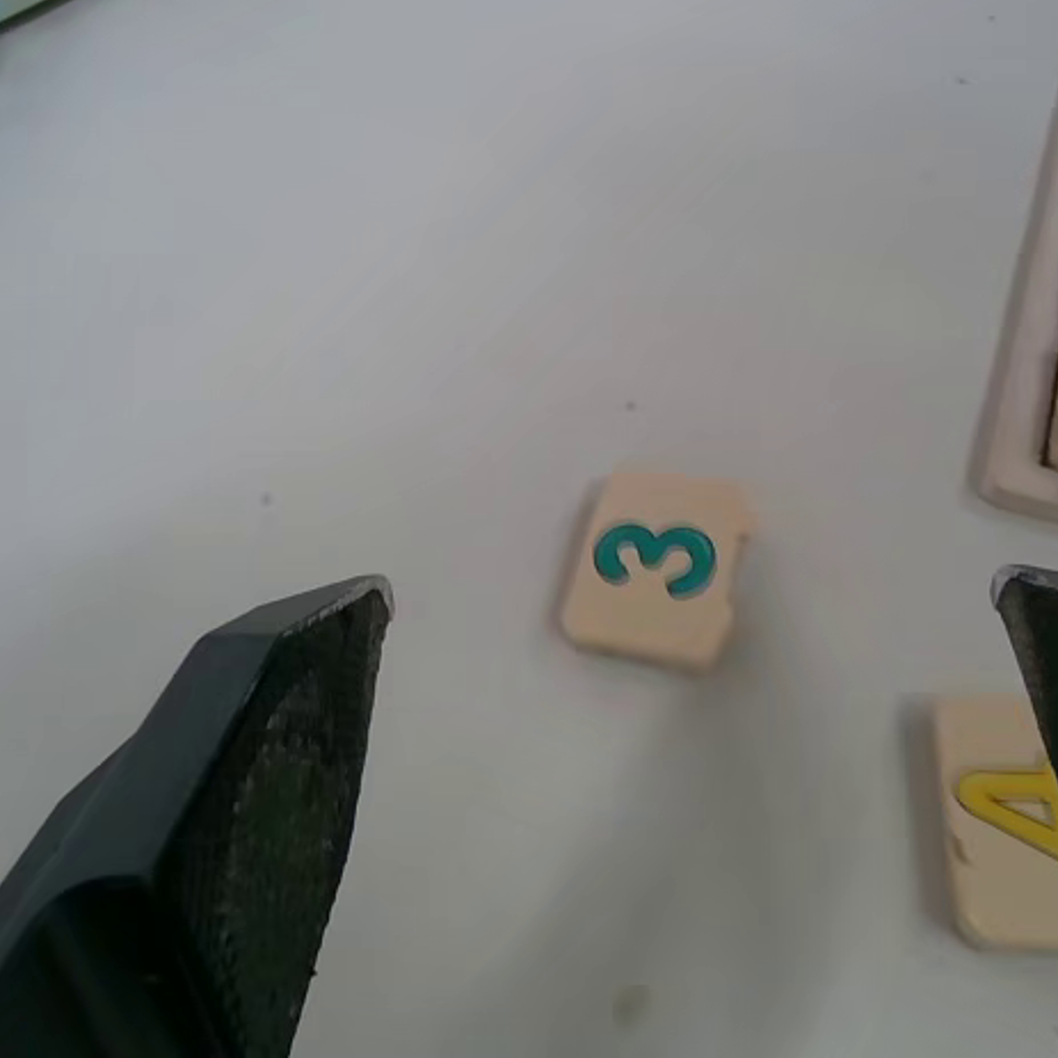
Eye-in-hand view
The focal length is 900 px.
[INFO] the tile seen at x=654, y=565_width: 0.027m
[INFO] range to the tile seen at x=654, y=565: 0.155m
